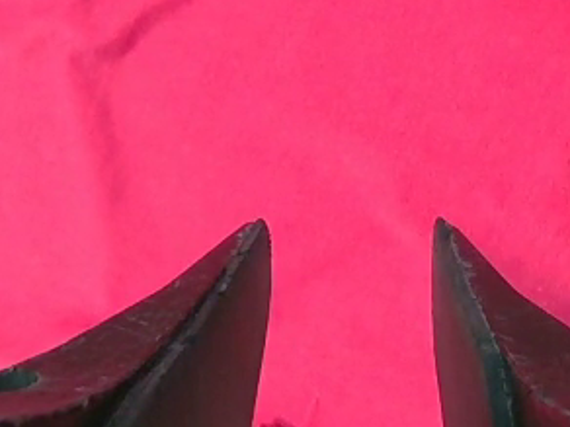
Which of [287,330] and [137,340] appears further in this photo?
[287,330]

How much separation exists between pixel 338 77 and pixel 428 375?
4.05 inches

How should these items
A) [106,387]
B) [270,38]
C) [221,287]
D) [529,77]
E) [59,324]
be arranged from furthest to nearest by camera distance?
1. [59,324]
2. [270,38]
3. [529,77]
4. [221,287]
5. [106,387]

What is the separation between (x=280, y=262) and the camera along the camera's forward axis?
26.9 cm

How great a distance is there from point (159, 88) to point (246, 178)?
0.147ft

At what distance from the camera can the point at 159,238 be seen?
0.941 ft

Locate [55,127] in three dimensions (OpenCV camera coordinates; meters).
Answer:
(-0.084, -0.032, 0.294)

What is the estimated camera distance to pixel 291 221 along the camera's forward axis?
0.868 ft

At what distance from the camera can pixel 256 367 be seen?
0.136 metres

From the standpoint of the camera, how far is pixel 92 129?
0.943ft

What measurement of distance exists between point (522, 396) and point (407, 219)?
18.1 cm

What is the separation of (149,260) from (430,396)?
112mm

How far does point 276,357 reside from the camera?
0.911ft

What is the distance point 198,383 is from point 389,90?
6.44 inches

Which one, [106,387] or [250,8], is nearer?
[106,387]

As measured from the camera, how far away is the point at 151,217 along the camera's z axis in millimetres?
286

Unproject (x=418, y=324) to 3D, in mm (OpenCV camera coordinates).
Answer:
(44, 36, 254)

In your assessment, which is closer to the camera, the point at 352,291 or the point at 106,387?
the point at 106,387

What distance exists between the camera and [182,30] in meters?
0.265

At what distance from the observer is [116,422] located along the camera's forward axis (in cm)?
6.8

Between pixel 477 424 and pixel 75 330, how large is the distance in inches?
9.89

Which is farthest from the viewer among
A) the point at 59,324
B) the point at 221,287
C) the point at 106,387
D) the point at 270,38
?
the point at 59,324

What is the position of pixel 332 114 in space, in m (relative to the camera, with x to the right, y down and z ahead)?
(0.016, -0.033, 0.251)
